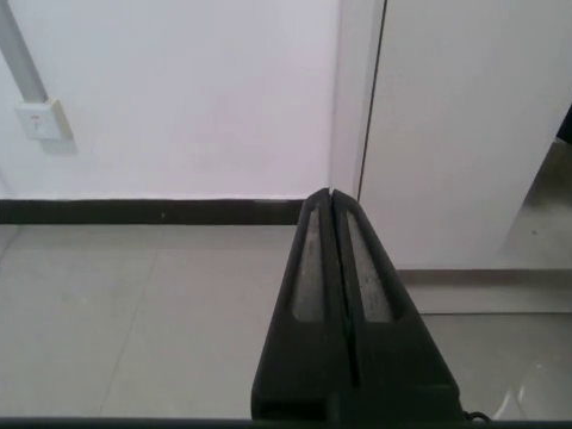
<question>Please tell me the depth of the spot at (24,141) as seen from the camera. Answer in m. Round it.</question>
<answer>Around 0.72 m</answer>
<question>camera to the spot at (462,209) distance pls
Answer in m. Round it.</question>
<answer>Around 0.51 m</answer>
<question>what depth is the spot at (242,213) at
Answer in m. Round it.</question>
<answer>Around 0.81 m</answer>
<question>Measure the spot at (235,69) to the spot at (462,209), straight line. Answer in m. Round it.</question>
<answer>Around 0.41 m</answer>
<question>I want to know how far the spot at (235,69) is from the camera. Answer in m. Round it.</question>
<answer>Around 0.64 m</answer>
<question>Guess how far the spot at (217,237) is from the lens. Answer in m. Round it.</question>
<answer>Around 0.80 m</answer>
